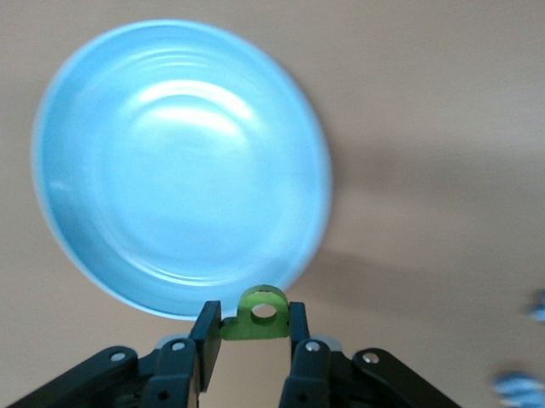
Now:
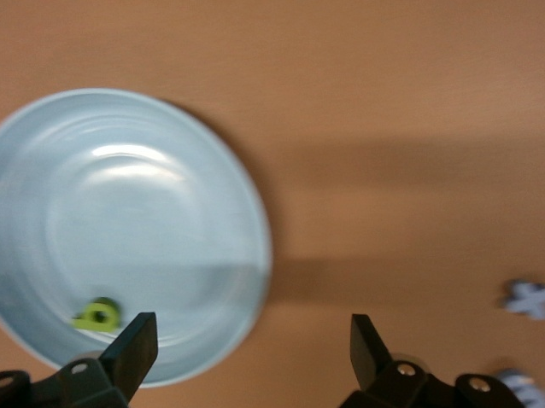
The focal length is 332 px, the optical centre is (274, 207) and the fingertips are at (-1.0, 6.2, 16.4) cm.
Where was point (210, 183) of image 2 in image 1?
[275, 138]
